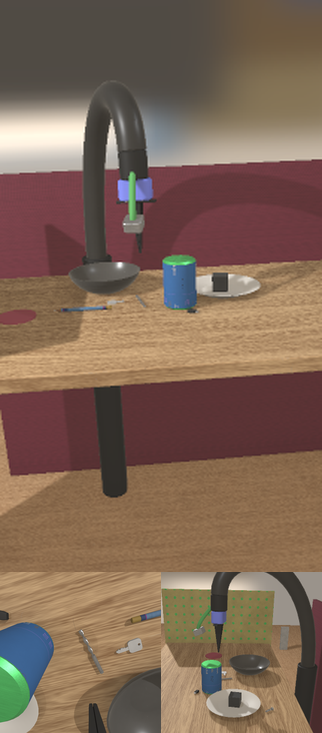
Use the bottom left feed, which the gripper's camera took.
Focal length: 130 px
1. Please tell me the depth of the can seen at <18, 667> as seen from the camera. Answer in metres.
Approx. 0.101 m
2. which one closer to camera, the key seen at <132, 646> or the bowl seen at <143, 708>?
The key
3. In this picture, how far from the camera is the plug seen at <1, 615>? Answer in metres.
Approx. 0.178 m
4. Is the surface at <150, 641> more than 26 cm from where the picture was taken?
No
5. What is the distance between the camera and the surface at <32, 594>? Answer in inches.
Approx. 6.9 in
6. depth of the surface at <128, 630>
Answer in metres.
Approx. 0.192 m
